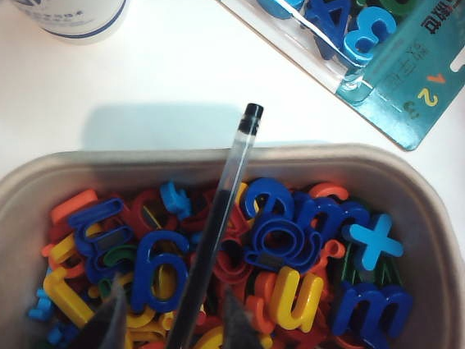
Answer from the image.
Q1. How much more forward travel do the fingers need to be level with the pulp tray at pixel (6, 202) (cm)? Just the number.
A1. 5.0

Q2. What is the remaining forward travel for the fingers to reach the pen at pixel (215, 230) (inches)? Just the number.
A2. 1.5

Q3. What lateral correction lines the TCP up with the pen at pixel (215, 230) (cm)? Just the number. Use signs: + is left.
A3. -1.1

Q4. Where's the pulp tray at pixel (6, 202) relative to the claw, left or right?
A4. left

